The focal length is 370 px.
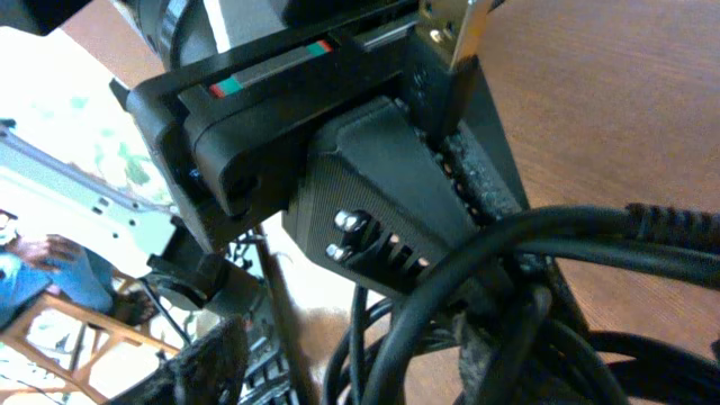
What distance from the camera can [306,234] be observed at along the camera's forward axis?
109mm

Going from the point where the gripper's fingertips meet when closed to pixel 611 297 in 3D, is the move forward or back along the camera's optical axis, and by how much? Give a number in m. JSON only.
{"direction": "forward", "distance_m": 0.187}

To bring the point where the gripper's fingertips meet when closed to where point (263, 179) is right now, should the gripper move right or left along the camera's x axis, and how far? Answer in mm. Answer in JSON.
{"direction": "left", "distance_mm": 20}

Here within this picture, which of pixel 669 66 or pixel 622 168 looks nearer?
pixel 622 168

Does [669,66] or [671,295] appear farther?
[669,66]

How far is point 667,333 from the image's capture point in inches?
9.91

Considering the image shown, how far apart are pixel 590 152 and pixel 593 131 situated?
0.096 feet

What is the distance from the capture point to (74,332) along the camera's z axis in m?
1.79

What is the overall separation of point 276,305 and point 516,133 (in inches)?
14.30

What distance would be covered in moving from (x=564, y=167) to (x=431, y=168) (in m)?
0.35

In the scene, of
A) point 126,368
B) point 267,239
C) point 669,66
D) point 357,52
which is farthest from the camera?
point 126,368

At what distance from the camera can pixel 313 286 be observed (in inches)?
18.26

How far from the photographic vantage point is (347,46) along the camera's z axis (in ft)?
0.28

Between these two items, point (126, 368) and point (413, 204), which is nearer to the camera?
point (413, 204)

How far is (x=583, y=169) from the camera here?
35.8 centimetres

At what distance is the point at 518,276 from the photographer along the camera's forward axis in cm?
8.7

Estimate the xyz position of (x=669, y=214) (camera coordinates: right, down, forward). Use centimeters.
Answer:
(6.3, 0.2, 7.3)

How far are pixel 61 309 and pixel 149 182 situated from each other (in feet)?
3.48

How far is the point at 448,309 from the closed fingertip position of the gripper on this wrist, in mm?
25

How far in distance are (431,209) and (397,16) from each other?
61mm

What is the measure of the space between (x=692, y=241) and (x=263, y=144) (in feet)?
0.28

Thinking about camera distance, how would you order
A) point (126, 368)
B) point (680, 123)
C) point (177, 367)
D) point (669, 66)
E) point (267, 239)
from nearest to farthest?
point (177, 367)
point (680, 123)
point (669, 66)
point (267, 239)
point (126, 368)

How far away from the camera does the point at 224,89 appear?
0.246ft

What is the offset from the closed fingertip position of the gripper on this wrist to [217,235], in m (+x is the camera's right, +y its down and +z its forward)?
(-0.037, -0.026, 0.003)

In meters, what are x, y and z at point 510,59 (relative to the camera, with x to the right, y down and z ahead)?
(0.219, -0.205, 0.519)

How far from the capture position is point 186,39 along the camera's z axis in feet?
0.35

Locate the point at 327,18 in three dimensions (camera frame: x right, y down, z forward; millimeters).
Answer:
(-8, -48, 96)
